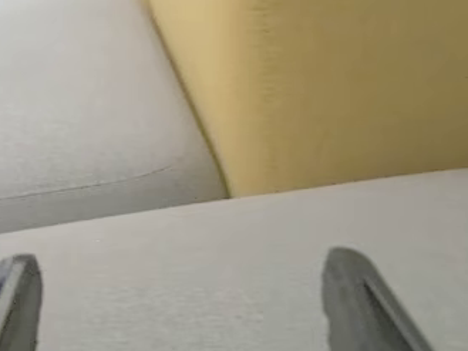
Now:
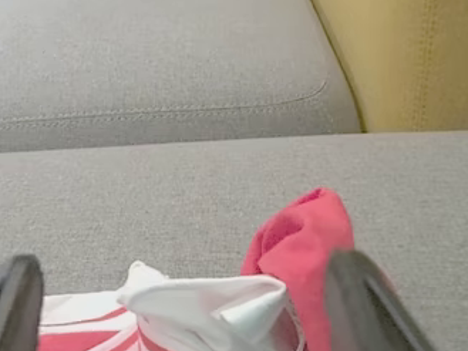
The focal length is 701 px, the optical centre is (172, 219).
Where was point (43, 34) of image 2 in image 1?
out of view
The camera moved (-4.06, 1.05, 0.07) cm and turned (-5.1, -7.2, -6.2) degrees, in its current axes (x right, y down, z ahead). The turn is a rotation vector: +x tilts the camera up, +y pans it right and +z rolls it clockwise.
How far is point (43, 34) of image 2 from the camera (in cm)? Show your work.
In image 1: out of view, so can't triangulate
Depth by eye ≈ 77.3 cm
